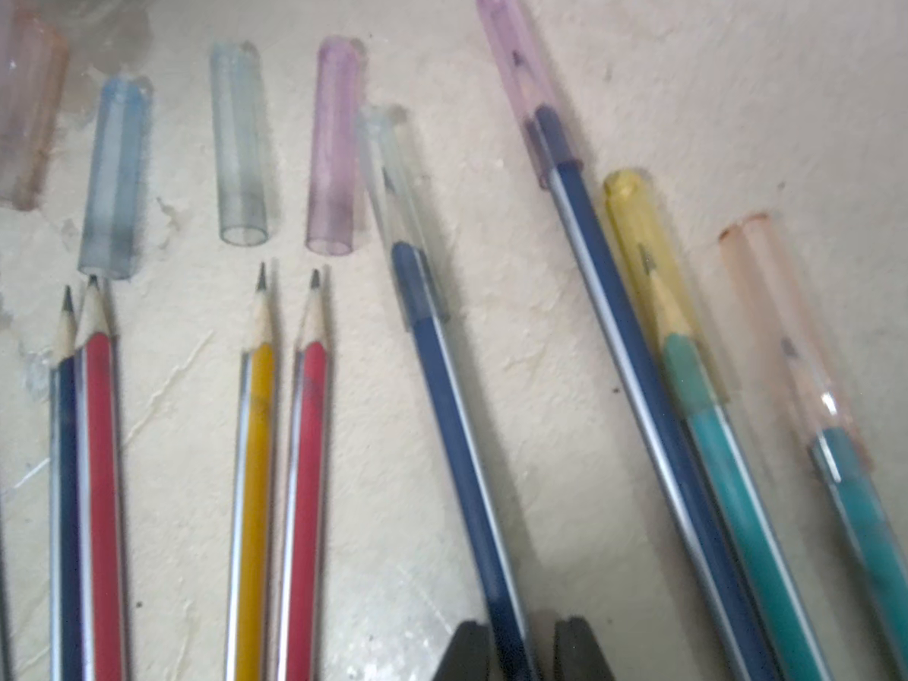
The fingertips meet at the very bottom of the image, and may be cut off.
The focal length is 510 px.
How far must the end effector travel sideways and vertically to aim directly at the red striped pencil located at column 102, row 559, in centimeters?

left: 9.5cm, up: 0.1cm

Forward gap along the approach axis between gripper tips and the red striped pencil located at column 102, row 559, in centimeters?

2.1cm

